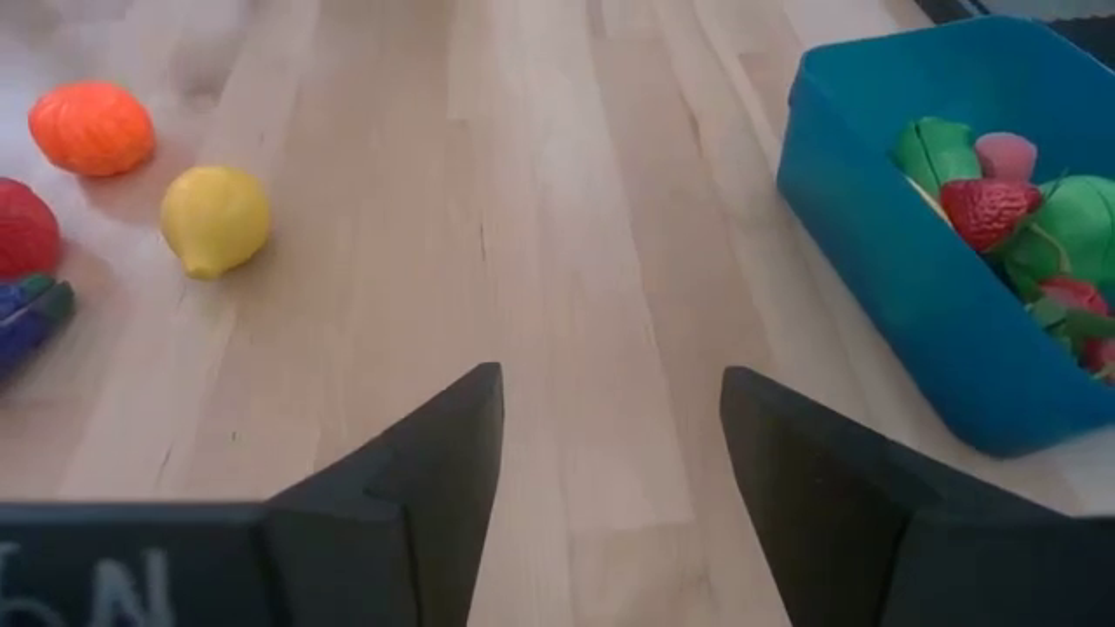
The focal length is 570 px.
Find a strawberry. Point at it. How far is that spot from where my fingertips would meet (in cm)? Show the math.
Where the fingertips would meet: pixel (611, 406), depth ≈ 10.9 cm
Strawberry: pixel (985, 202), depth ≈ 23.3 cm
Forward = object depth - fingertip depth = 23.3 - 10.9 = 12.4 cm
Right of the fingertips ≈ 16.8 cm
Down from the fingertips ≈ -6.3 cm
Total distance = √(forward² + right² + down²) = √(12.4² + 16.8² + (-6.3)²) = 21.8 cm
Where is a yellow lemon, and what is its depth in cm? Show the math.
Position in the image: (215, 220)
Opposite edges: (190, 169), (241, 264)
Size in pixels = √((241 - 190)² + (264 - 169)²) = 108 px
Real size ≈ 4.7 cm
Depth = focal length · real size / size in pixels = 570 · 4.7 / 108 = 24.8 cm
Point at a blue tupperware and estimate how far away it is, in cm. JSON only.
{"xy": [988, 72], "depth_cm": 28.5}
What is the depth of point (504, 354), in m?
0.246
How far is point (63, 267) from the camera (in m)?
0.275
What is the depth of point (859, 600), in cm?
6.8
